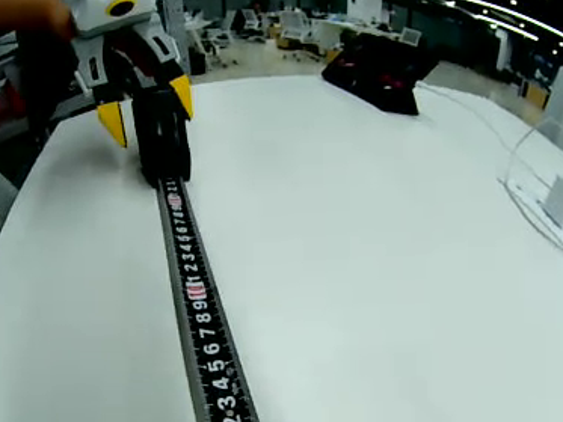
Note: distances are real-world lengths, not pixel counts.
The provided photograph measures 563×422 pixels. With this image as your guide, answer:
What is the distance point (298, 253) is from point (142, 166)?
0.177 meters

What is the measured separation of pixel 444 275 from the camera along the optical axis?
0.211 m

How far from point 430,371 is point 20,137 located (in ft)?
4.134

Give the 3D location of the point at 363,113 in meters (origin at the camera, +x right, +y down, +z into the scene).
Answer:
(0.126, -0.151, 0.462)

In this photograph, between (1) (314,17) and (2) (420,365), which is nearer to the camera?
(2) (420,365)

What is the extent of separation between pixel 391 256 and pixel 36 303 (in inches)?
10.05

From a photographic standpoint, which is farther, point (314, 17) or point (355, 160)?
point (314, 17)

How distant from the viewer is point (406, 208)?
0.888ft

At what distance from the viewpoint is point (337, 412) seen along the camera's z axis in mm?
131

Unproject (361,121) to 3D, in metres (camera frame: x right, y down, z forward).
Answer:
(0.115, -0.130, 0.435)

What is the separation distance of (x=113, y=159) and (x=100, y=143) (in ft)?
0.227

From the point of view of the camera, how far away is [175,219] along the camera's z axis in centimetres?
22.6

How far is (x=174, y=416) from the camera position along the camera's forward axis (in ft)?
0.400

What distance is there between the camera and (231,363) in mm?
137

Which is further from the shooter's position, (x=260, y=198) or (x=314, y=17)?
(x=314, y=17)

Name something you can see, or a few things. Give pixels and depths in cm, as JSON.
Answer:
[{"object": "blade", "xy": [203, 332], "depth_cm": 15.1}, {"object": "case", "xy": [153, 151], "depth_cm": 26.0}]

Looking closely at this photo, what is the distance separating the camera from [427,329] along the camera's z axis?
174 mm

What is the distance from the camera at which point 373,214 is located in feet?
0.850
